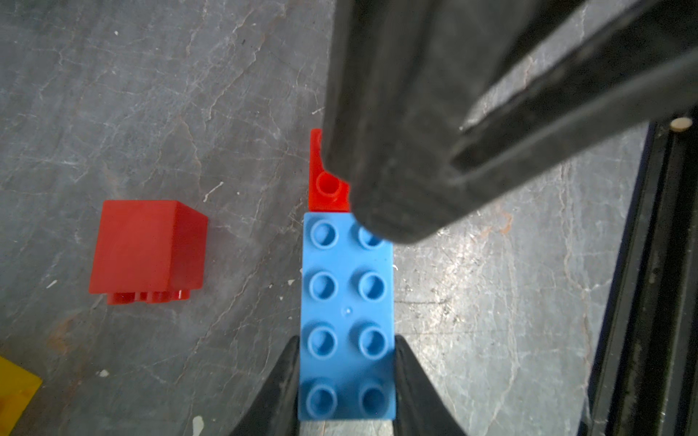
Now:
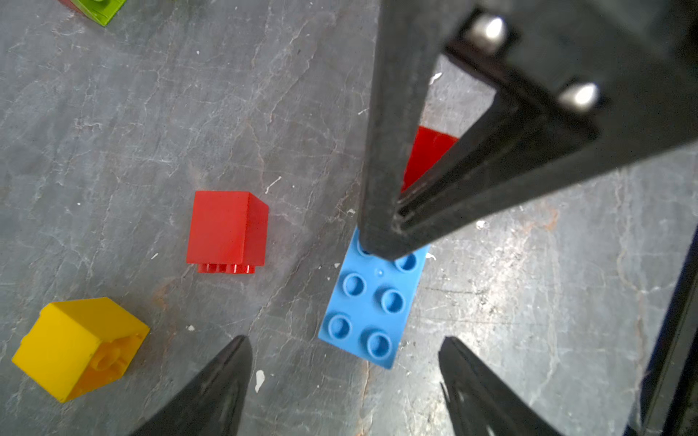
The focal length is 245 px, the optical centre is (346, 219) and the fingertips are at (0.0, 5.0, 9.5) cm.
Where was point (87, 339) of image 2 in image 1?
out of view
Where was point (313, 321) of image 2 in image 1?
[263, 349]
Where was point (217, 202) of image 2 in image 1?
[132, 214]
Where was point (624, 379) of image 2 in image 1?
[576, 376]
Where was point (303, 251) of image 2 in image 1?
[250, 268]
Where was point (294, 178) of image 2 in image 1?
[239, 184]
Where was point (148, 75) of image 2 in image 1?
[46, 55]
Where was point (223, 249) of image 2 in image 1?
[141, 271]
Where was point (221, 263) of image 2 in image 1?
[140, 291]
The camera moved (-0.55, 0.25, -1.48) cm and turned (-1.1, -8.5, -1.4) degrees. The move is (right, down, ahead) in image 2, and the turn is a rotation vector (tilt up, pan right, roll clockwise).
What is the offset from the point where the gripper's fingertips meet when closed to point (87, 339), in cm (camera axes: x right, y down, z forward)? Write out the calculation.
Same point in image 1: out of view, so can't triangulate
Depth by eye ≈ 12.8 cm
Right of the camera ≈ -13.6 cm
Down from the camera ≈ 5.9 cm
Offset = (right, down, depth) - fingertips = (-13.6, 5.9, 12.8) - (0.0, 5.0, 9.5) = (-13.6, 0.9, 3.3) cm
Between the fingers? no
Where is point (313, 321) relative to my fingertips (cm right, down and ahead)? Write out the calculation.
Same point in image 1: (263, 349)
Lens distortion: small
Corrected for the turn = (263, 349) rotated by (1.1, 8.5, 1.4) degrees = (300, 337)
Disparity in y = 337 - 321 = 16 px
Pixels from centre = 337 - 219 = 118 px
Depth = (focal length × move down - pixels from centre × move ahead) / disparity = (245 × 0.25 - 118 × (-1.48)) / 16 = (61.25 - (-174.64)) / 16 = 235.89 / 16 = 14.7 cm
Right of the camera ≈ -2.0 cm
Down from the camera ≈ 5.8 cm
Offset = (right, down, depth) - fingertips = (-2.0, 5.8, 14.7) - (0.0, 5.0, 9.5) = (-2.0, 0.8, 5.2) cm
Between the fingers? no
